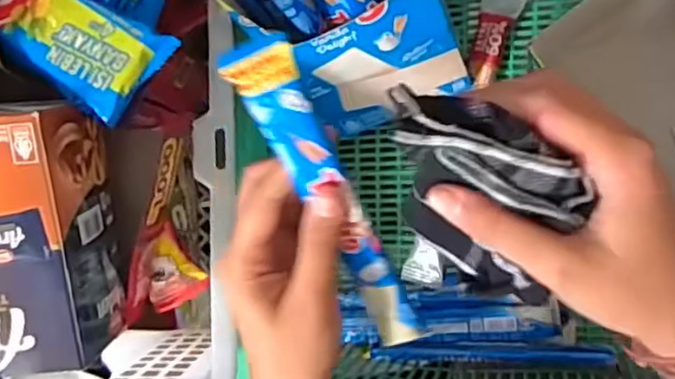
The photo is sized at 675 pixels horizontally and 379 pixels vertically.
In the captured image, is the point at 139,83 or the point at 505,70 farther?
the point at 505,70

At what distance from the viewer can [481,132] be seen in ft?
0.816

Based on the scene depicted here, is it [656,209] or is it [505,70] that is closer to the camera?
[656,209]

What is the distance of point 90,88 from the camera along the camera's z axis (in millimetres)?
330

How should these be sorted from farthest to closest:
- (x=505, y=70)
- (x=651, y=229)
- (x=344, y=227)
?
(x=505, y=70) → (x=344, y=227) → (x=651, y=229)

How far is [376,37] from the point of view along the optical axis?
1.356ft

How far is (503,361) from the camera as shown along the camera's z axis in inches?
18.53

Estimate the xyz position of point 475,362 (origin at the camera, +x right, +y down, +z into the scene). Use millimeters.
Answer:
(101, 126, 475)

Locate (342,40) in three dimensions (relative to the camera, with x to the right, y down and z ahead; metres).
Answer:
(0.003, -0.090, 0.406)

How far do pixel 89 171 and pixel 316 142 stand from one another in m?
0.150

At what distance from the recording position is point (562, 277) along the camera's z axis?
0.258m

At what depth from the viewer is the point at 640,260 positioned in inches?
9.91

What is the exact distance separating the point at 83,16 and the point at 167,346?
0.260 meters

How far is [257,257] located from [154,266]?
0.168 m

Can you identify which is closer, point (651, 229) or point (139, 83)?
point (651, 229)

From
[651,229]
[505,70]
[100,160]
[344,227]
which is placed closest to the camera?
[651,229]

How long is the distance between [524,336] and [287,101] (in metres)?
0.289

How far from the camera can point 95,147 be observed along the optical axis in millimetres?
375

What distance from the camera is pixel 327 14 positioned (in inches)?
16.43

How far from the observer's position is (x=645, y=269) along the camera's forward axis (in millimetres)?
253

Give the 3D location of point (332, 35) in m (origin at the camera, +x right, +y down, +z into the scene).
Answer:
(-0.003, -0.092, 0.403)

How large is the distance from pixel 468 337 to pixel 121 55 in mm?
303

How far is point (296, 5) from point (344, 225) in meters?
0.152
